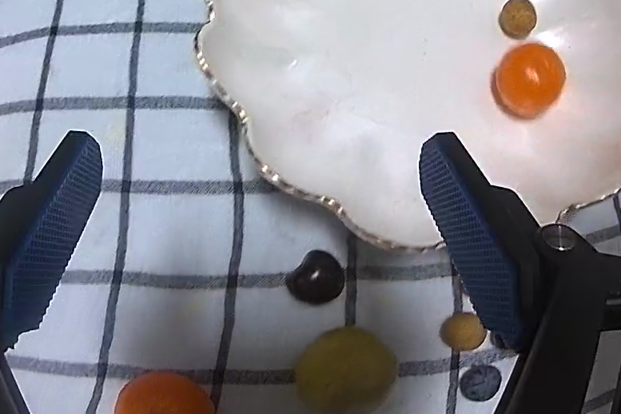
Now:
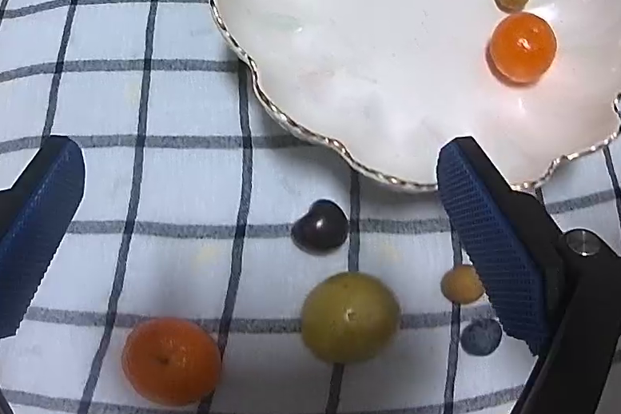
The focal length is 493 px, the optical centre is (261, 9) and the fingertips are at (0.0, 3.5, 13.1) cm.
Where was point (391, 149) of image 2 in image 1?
[389, 196]
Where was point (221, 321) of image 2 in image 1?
[215, 373]
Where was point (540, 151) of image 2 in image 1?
[548, 193]
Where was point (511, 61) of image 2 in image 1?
[518, 94]
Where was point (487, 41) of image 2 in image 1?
[492, 72]
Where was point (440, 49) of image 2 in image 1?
[442, 81]
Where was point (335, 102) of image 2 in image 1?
[330, 146]
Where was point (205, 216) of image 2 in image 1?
[195, 266]
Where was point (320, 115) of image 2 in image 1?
[314, 162]
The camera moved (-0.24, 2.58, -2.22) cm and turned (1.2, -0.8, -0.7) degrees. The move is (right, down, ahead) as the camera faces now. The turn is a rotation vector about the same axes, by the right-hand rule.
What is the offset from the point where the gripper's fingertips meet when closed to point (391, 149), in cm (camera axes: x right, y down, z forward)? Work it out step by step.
Same point in image 1: (389, 196)
Lens distortion: too large to triangulate
Estimated depth: about 26.6 cm
Right of the camera: about 7.4 cm
Down from the camera: about 8.0 cm
From the fingertips = (right, down, depth) - fingertips = (7.4, 8.0, 26.6) - (0.0, 3.5, 13.1) = (7.4, 4.5, 13.5) cm
Between the fingers? no
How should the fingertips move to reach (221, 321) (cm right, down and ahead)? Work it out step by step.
Same point in image 1: (215, 373)
Lens distortion: too large to triangulate
Estimated depth: about 21.6 cm
Right of the camera: about -2.0 cm
Down from the camera: about 16.1 cm
From the fingertips = (right, down, depth) - fingertips = (-2.0, 16.1, 21.6) - (0.0, 3.5, 13.1) = (-2.0, 12.6, 8.5) cm
Between the fingers? no
